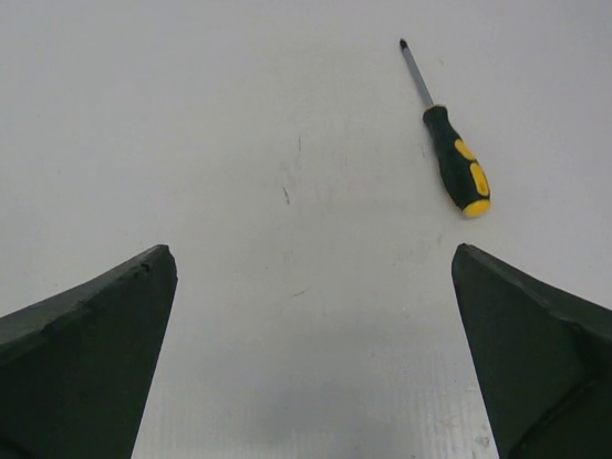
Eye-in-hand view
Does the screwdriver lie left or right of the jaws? right
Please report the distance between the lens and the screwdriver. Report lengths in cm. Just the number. 30.4
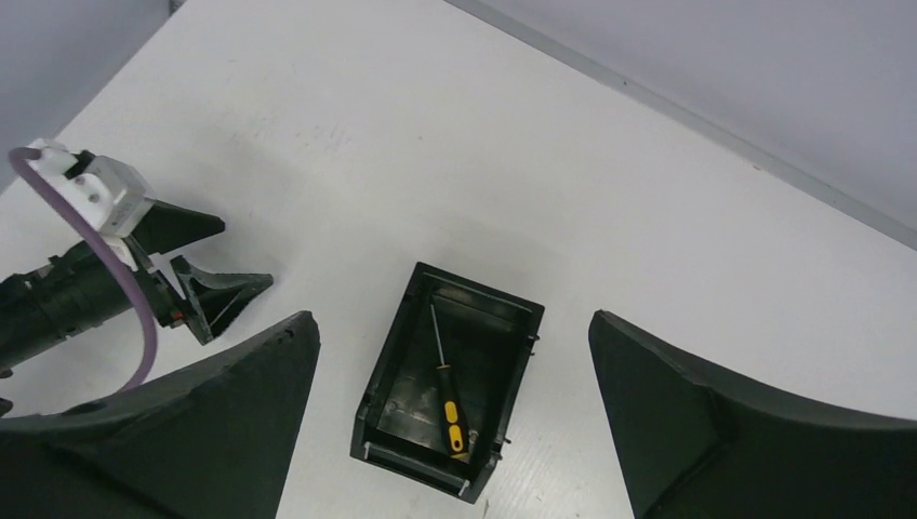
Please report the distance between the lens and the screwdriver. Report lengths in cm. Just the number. 43.2
